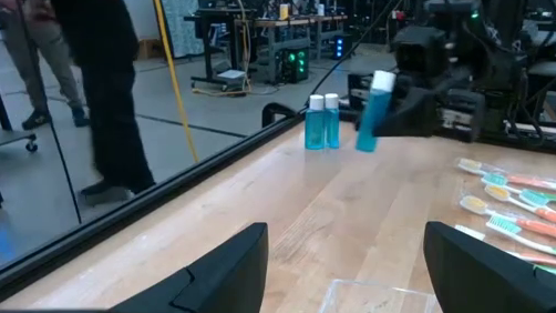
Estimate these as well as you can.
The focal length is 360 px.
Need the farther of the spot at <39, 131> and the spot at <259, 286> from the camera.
spot at <39, 131>

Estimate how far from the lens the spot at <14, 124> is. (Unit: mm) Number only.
3240

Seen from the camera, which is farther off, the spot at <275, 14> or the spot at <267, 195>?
spot at <275, 14>

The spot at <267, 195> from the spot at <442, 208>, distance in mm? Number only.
224

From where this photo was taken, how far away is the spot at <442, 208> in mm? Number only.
432

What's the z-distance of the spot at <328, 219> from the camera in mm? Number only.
416

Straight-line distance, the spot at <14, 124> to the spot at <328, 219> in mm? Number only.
3643

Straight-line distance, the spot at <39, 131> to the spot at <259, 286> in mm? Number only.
3953

